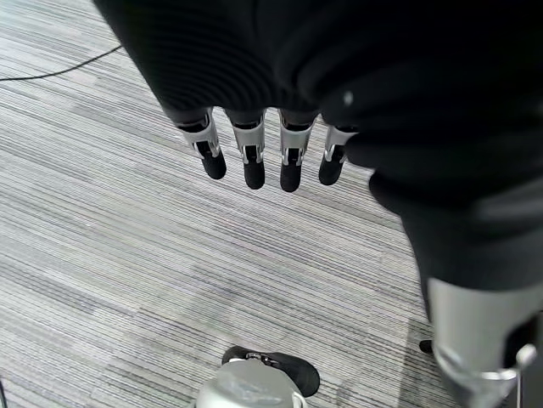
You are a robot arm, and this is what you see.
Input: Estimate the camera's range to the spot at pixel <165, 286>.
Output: 54.2 centimetres
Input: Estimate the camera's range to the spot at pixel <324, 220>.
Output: 63.2 centimetres
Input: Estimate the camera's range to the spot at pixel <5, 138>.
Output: 64.8 centimetres
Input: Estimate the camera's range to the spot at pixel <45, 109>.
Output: 68.6 centimetres
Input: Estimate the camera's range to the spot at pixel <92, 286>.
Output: 52.9 centimetres
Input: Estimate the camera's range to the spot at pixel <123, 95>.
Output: 71.5 centimetres
